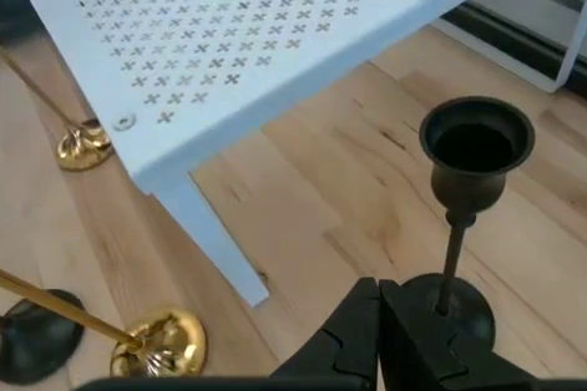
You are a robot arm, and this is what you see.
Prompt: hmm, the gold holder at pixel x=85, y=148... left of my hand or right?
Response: Left

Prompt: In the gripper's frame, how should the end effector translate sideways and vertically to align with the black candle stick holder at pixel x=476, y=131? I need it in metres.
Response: Right: 0.032 m / up: 0.039 m

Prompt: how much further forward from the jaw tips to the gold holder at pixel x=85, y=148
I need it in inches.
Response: 11.5 in

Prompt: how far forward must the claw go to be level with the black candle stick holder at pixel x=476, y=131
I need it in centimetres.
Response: 3.5 cm

